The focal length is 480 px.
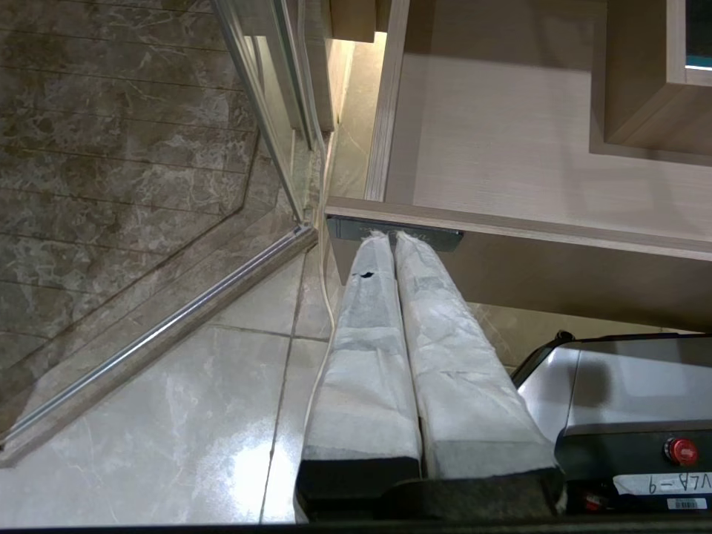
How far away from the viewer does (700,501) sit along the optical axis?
500 mm

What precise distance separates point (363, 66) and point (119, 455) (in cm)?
79.3

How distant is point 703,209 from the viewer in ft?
1.856

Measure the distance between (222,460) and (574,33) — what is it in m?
0.776

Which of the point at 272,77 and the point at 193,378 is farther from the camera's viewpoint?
the point at 193,378

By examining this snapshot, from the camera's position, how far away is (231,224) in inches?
32.73

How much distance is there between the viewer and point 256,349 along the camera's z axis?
79.2 cm

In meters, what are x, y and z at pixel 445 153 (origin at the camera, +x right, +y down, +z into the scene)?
(0.107, -0.136, 0.584)

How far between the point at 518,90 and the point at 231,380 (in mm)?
591

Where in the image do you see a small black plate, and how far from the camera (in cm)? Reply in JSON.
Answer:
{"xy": [446, 239], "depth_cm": 35.5}

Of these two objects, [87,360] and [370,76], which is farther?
[370,76]

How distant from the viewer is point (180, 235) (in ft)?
2.710

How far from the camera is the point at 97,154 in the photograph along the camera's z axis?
872 millimetres

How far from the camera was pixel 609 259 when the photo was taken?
0.368 meters

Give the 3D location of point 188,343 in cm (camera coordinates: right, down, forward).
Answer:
(-27.4, 12.5, 79.5)

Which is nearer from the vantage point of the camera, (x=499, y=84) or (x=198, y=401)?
(x=499, y=84)

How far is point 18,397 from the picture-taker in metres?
0.758

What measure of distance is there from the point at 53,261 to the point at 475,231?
75.8 centimetres
